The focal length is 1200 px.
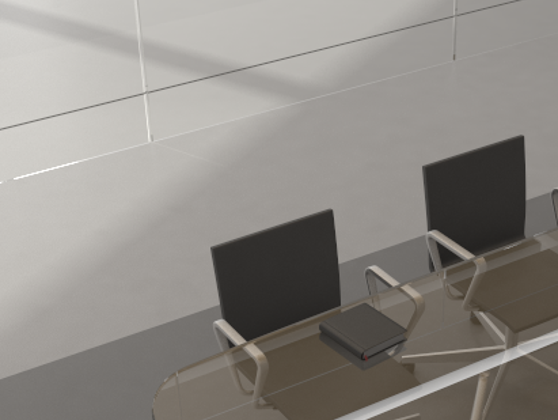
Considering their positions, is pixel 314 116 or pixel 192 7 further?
pixel 314 116

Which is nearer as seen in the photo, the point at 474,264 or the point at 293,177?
the point at 474,264

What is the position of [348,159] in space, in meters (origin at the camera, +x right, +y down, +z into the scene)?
(0.33, -0.24, 5.83)

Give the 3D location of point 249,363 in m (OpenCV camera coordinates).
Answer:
(-0.08, 0.41, 3.16)

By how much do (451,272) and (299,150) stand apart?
8.19 feet

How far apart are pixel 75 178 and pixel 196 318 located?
1.39m

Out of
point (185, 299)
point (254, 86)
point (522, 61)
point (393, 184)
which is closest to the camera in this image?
point (185, 299)

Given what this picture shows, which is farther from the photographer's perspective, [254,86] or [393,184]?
[254,86]

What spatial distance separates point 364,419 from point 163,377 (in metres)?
1.53

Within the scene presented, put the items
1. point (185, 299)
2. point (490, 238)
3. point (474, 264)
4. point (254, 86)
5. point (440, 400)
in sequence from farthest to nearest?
point (254, 86) → point (185, 299) → point (490, 238) → point (474, 264) → point (440, 400)

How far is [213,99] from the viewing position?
6.17 m

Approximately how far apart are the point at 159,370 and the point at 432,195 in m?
1.20

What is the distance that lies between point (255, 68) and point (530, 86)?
4.93 feet

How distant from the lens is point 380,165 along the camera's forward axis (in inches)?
227

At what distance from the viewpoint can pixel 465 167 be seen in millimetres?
4040

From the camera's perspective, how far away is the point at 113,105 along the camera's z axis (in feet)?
19.3

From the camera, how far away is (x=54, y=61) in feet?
18.5

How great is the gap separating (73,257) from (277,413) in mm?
2328

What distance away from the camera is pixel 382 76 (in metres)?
6.66

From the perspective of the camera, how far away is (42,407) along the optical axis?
4.20 metres

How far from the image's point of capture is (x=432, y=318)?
332 centimetres

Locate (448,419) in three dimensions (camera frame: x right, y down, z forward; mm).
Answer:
(418, 514, 2926)

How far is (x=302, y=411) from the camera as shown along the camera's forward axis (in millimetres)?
2978
